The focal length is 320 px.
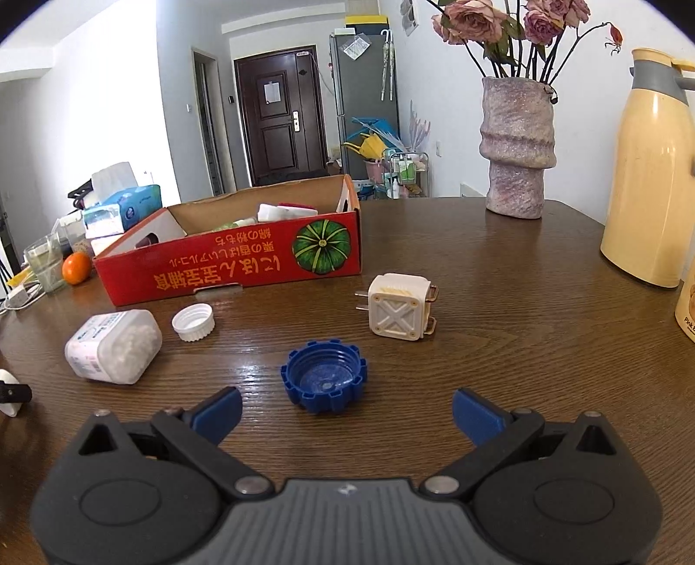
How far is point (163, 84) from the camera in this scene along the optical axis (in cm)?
187.9

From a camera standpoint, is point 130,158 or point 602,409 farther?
point 130,158

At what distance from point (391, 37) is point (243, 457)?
3.201 metres

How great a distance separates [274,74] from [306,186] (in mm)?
4492

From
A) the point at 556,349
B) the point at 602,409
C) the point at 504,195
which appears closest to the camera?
the point at 602,409

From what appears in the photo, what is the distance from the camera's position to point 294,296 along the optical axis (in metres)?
0.316

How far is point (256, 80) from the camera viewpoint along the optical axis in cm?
356.3

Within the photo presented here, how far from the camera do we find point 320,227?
0.306m

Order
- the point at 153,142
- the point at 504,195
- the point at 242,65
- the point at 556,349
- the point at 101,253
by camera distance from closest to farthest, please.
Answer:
1. the point at 556,349
2. the point at 101,253
3. the point at 504,195
4. the point at 153,142
5. the point at 242,65

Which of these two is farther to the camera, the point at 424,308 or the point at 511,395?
the point at 424,308

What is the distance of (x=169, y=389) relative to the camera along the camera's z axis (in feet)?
0.719

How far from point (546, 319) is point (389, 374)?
0.507ft

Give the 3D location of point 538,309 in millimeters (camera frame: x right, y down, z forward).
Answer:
(175, -4, 262)

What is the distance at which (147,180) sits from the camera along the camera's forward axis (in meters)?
2.261

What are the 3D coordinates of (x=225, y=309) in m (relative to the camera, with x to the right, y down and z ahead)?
(-0.124, -0.004, 0.309)

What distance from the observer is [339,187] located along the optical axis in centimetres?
49.8

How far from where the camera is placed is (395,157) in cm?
178.3

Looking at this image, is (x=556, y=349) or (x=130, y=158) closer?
(x=556, y=349)

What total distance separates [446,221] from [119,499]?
1.639 ft

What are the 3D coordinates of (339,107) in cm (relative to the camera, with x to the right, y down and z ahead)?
(-8.8, -187.5, 251.4)

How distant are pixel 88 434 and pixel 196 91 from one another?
12.503 ft

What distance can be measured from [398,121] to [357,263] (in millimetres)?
2833

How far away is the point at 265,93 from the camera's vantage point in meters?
3.694
